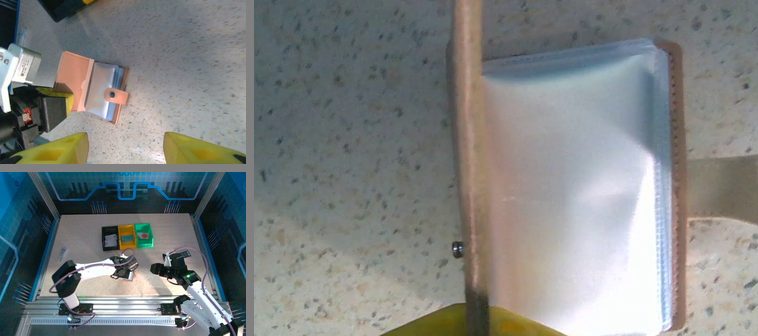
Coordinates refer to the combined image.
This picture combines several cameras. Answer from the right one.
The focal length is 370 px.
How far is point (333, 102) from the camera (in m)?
0.137
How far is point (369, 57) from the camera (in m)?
0.134
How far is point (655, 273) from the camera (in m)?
0.113
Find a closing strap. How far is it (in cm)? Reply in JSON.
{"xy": [732, 188], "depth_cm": 12.4}
